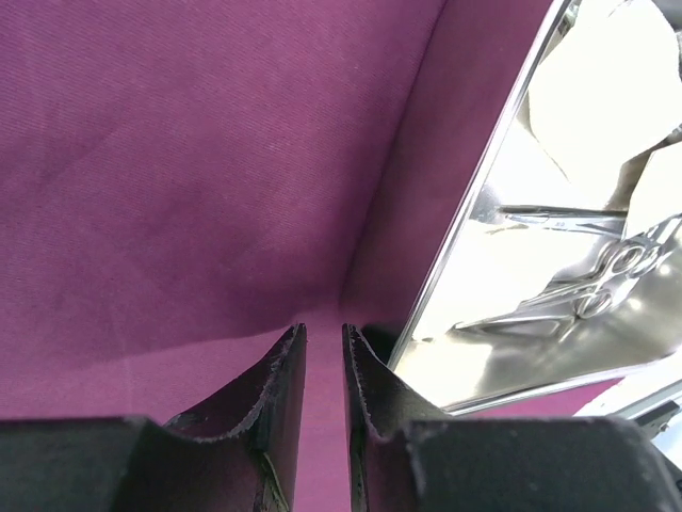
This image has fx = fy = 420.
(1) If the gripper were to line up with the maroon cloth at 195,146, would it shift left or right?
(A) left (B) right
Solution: A
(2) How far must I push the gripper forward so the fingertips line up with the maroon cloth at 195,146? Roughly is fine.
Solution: 14mm
